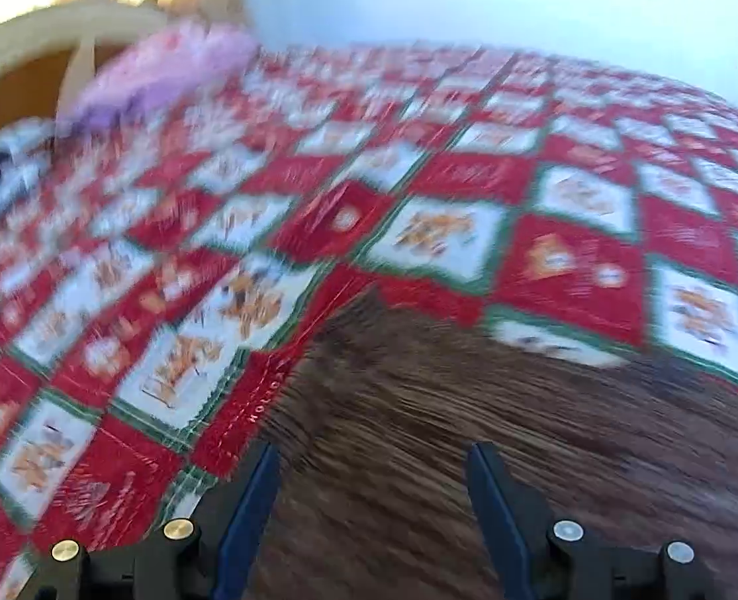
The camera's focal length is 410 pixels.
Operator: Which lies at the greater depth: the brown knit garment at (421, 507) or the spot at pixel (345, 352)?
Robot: spot at pixel (345, 352)
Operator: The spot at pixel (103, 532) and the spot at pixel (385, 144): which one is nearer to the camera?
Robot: spot at pixel (103, 532)
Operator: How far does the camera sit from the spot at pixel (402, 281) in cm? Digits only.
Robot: 24.1
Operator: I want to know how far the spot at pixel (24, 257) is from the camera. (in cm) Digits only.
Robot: 39.5
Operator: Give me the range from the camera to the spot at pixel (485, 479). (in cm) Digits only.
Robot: 8.7
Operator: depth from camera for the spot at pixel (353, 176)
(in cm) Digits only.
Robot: 35.7
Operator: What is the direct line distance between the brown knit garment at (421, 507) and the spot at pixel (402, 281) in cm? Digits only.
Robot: 13.8
